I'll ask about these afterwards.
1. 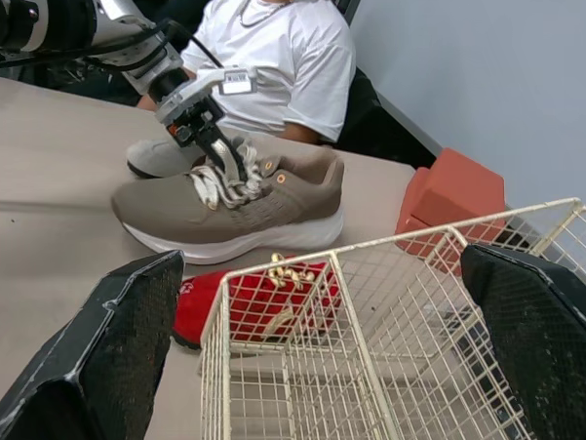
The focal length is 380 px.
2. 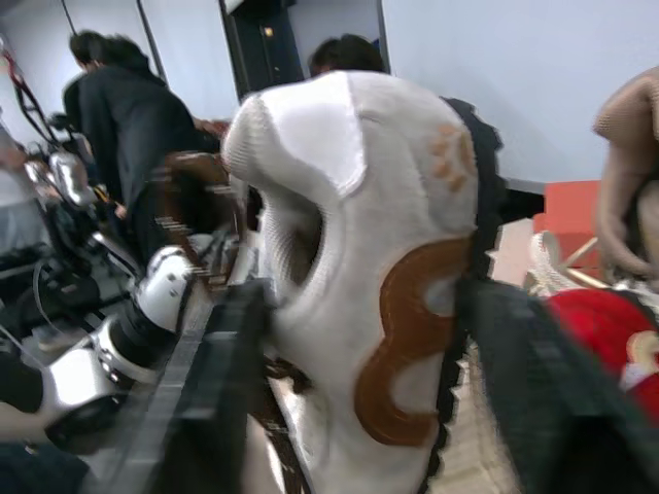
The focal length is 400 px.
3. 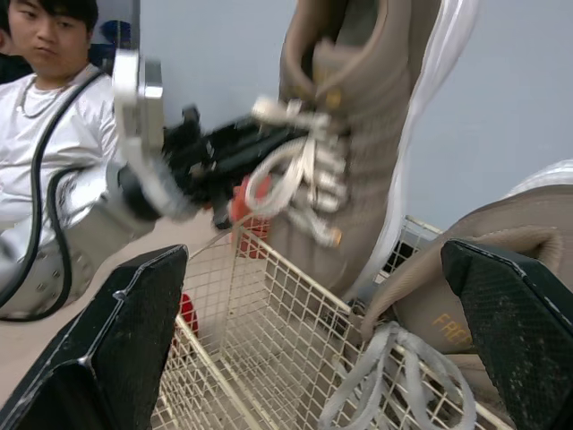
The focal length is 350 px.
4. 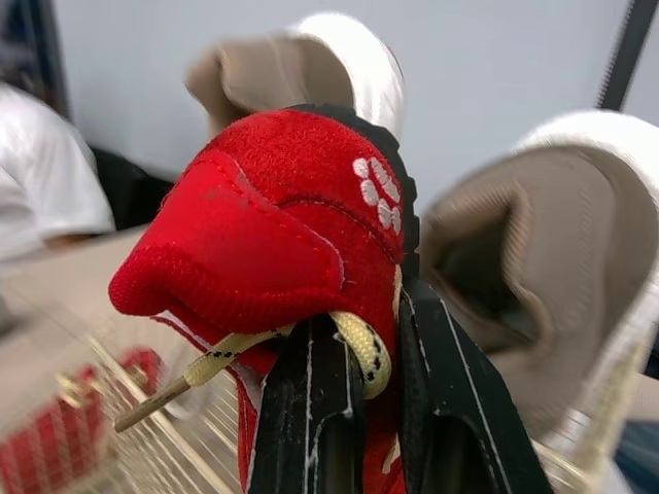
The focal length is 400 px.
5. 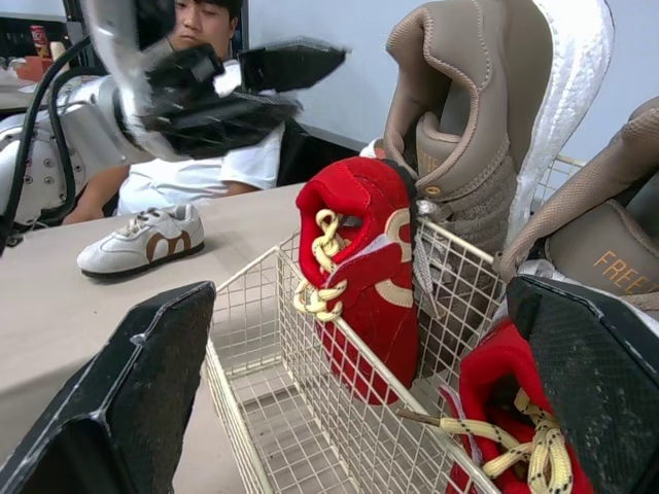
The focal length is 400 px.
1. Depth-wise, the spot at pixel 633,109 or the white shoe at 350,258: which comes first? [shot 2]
The white shoe at 350,258
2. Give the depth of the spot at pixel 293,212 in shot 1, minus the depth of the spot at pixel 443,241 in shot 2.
29.5 centimeters
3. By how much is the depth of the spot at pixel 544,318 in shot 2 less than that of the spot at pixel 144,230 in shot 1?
26.5 centimeters
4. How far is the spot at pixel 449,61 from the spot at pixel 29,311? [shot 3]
Roughly 30.0 centimeters
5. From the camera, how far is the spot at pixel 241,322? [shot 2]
Roughly 8.4 centimeters
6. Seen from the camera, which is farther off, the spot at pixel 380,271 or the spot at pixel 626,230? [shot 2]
The spot at pixel 626,230
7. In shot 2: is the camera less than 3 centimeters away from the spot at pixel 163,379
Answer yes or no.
No
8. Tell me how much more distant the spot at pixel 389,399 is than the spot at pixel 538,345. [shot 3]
Roughly 11.3 centimeters
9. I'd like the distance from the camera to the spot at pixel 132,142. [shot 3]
Roughly 18.4 centimeters
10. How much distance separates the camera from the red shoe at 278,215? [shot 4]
Roughly 6.7 centimeters
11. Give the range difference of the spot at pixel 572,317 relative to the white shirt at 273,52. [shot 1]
Roughly -82.4 centimeters
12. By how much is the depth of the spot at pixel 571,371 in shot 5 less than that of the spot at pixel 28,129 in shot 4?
72.0 centimeters
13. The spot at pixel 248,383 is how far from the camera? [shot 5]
Roughly 35.3 centimeters
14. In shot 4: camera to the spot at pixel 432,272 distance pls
Roughly 16.5 centimeters
